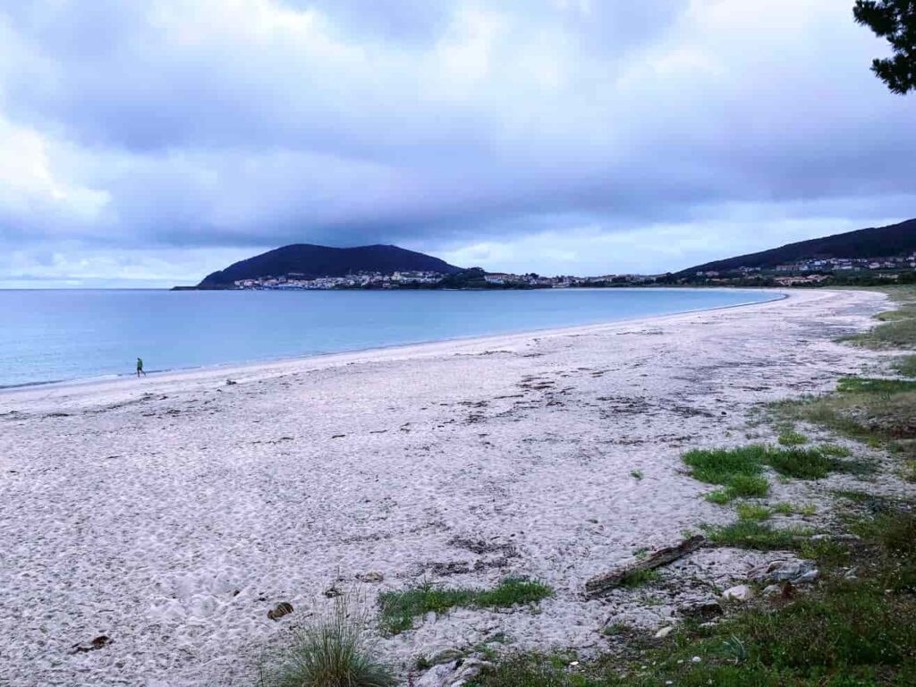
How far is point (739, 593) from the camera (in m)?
6.50
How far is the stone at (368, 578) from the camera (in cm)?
793.4
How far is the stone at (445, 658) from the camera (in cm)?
589.1
